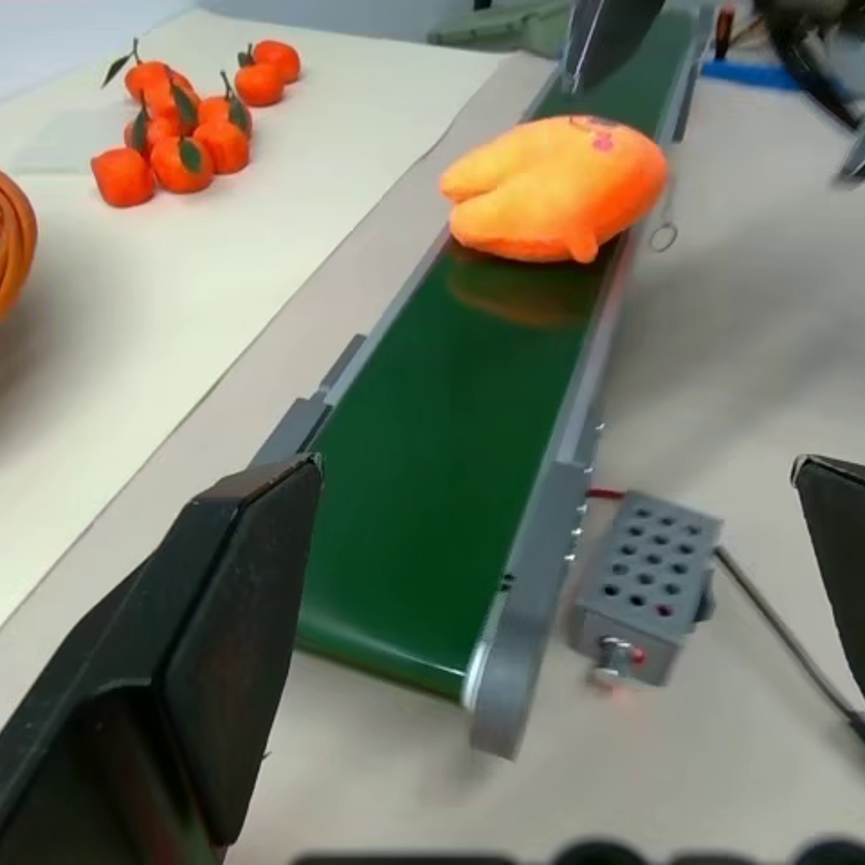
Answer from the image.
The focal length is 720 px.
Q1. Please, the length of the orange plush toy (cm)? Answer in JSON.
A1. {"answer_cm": 9.7}

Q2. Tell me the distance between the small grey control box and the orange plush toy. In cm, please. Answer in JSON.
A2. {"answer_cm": 16.5}

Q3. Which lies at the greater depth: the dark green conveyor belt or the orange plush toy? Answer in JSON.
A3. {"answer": "orange plush toy"}

